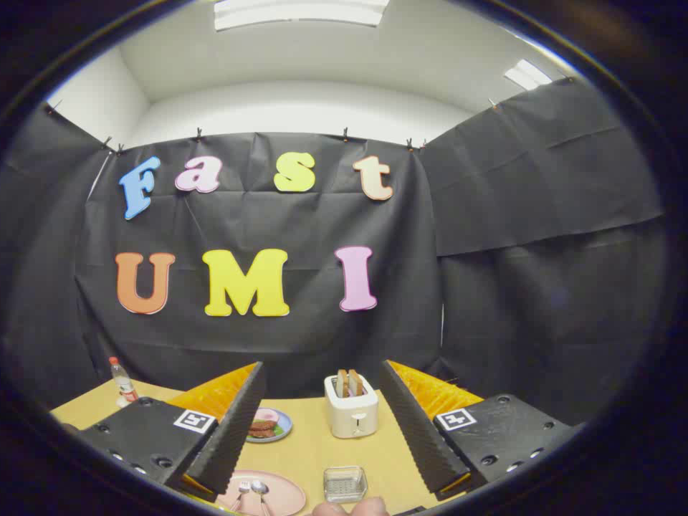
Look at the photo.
What depth would a depth sensor at the camera report for the spot at (469,159) in centimeters? Format: JSON
Answer:
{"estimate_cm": 86.5}
Need depth of the sandwich at (266,424) from the camera. Report lengths in centimeters. Format: JSON
Answer:
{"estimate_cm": 46.3}
Depth estimate for the white toaster at (351,412), please. Report lengths in centimeters. Format: JSON
Answer:
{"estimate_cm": 43.6}
What's the depth of the spot at (210,292) in this frame in centimeters? Format: JSON
Answer:
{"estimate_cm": 80.1}
